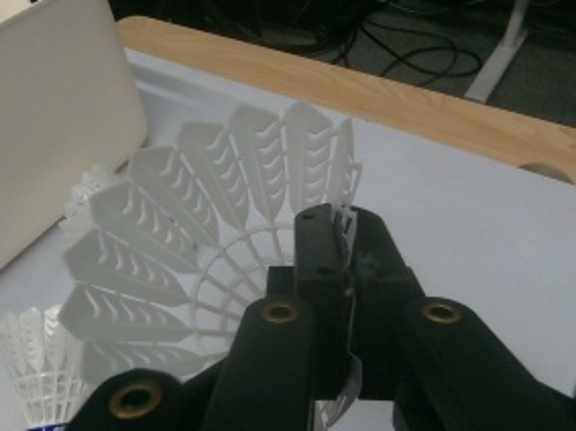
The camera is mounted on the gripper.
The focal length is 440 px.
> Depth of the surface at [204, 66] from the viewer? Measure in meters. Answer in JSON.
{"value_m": 0.513}
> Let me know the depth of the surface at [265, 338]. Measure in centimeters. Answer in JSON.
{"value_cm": 6.6}
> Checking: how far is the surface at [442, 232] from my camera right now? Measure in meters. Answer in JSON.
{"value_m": 0.315}
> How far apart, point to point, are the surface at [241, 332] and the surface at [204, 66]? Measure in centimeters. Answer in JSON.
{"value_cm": 49.2}
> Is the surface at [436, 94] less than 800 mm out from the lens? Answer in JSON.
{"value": true}
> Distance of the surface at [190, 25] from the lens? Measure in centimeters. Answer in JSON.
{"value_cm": 154.2}
